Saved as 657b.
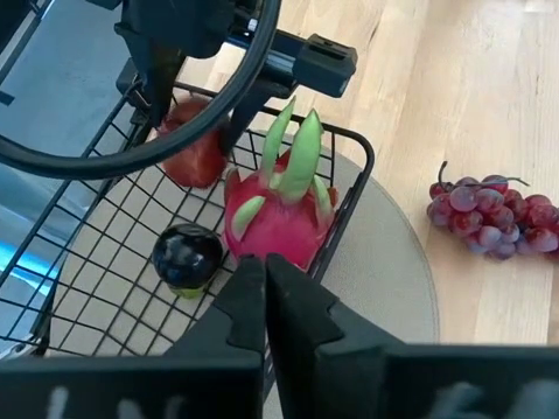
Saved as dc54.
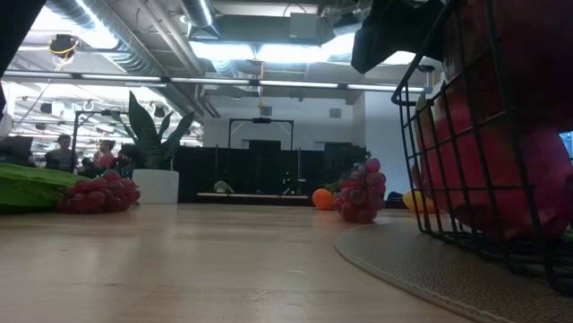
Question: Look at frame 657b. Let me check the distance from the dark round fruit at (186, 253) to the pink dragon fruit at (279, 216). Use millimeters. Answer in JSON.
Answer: {"estimate_mm": 99}

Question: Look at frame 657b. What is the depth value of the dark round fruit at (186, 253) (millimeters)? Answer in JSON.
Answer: {"estimate_mm": 331}

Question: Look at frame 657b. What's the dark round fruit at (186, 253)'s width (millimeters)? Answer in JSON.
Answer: {"estimate_mm": 60}

